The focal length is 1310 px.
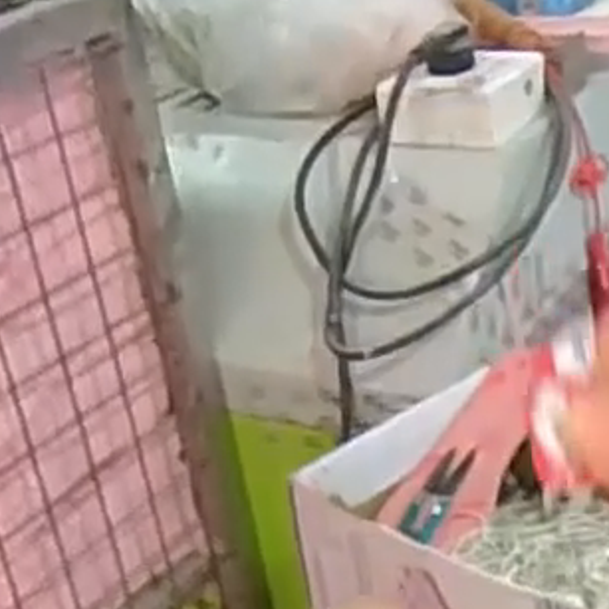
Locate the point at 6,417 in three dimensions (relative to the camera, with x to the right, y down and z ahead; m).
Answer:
(-0.172, 0.066, 0.773)

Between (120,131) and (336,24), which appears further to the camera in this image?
(336,24)

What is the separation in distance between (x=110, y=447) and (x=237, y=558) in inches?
5.50

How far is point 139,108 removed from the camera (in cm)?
81.8

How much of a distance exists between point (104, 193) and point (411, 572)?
0.33 m

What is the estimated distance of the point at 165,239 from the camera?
0.85 metres

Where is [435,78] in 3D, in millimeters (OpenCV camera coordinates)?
(88, -151, 875)

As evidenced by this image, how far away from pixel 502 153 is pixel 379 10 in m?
0.14

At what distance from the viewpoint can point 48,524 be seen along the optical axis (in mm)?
816

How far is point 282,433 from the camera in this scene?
0.90 m

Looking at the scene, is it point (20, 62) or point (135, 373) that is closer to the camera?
point (20, 62)

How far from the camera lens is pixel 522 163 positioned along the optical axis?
86.0cm

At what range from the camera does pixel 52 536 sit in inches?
32.08

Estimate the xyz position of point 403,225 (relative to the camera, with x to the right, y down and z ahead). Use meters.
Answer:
(0.066, -0.053, 0.867)

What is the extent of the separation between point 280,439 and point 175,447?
0.249 feet

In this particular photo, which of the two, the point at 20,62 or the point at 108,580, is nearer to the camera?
the point at 20,62

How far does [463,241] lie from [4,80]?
29.5 centimetres

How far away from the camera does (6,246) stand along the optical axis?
779 millimetres

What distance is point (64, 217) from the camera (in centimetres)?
81.5

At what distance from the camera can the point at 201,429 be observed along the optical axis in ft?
3.00

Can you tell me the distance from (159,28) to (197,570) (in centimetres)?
41.7
